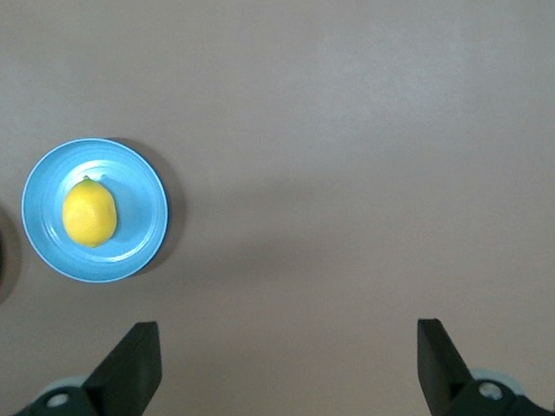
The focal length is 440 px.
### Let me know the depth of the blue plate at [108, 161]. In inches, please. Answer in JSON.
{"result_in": 24}

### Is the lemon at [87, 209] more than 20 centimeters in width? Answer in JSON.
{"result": false}

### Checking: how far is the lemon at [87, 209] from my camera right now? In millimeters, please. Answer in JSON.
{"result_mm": 552}

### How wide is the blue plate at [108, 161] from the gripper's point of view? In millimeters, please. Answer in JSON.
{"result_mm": 198}

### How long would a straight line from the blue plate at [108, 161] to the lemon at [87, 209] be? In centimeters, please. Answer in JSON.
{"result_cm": 8}

